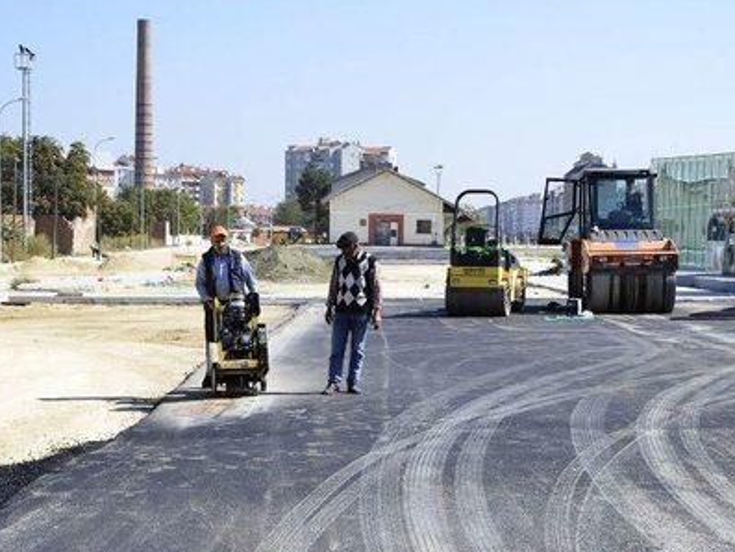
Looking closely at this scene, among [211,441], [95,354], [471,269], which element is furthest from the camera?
[471,269]

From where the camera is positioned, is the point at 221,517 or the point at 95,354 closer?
the point at 221,517

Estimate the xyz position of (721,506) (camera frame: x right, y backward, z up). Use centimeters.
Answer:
(227, -815, -148)

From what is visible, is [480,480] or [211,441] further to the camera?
[211,441]

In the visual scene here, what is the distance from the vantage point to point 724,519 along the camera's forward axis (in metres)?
7.79

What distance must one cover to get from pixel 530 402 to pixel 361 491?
4.73m

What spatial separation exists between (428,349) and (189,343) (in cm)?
436

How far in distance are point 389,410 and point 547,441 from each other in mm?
2394

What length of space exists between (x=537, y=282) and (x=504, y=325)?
895 inches

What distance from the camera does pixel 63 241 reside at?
78743 mm

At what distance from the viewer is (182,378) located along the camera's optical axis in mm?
16091

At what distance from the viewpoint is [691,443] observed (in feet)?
34.5

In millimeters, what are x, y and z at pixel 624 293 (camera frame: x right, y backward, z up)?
(5494, -27276, -373)

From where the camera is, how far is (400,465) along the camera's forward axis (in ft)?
31.6

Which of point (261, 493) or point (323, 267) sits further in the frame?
point (323, 267)

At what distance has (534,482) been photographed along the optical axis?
8927 mm

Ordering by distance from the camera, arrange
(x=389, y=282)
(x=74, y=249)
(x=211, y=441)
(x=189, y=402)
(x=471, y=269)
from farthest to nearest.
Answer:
(x=74, y=249) → (x=389, y=282) → (x=471, y=269) → (x=189, y=402) → (x=211, y=441)

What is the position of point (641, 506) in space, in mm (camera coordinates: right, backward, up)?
(1756, -8139, -1477)

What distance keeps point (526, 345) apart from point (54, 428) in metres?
9.78

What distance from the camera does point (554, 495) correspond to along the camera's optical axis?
8477mm

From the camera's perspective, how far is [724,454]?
10.0 metres

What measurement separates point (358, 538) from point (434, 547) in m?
0.49

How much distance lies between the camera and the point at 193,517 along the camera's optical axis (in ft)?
26.3
